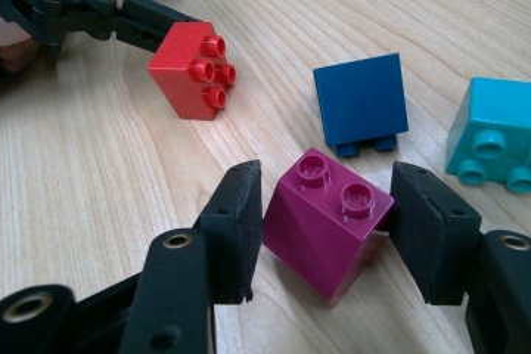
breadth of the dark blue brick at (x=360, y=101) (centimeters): 3.1
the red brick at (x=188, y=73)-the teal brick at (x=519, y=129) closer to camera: teal brick
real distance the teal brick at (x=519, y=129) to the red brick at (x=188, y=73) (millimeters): 119
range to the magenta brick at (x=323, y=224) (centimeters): 7.7
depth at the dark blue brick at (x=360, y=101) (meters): 0.117
